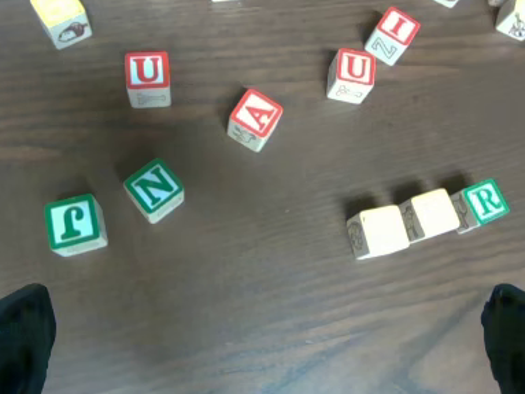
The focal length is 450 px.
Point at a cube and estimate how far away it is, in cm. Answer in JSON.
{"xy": [74, 214], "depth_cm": 27.3}
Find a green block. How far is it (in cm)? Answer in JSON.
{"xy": [154, 186], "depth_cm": 28.9}
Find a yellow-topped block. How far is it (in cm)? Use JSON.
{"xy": [56, 3], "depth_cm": 32.4}
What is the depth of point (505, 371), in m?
0.091
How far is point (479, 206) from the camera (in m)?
0.321
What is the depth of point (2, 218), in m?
0.294
